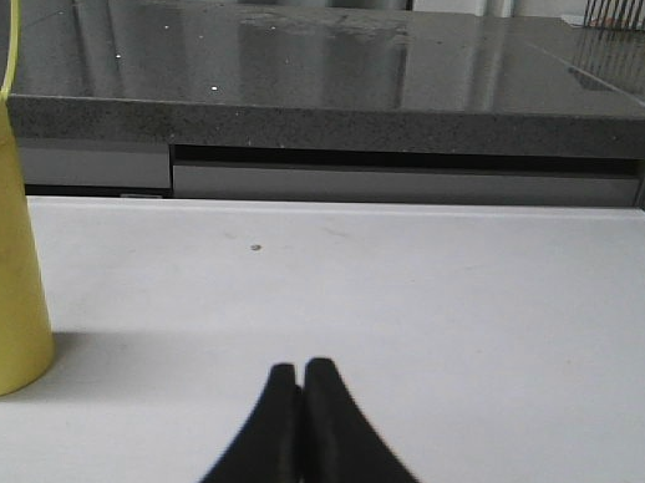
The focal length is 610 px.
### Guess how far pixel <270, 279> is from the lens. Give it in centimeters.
46.8

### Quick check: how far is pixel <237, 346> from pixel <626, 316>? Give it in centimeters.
28.0

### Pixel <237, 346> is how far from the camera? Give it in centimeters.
39.6

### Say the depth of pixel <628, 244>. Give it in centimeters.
55.5

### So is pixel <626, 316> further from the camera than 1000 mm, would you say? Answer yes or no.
no

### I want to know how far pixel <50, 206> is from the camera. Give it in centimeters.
55.6

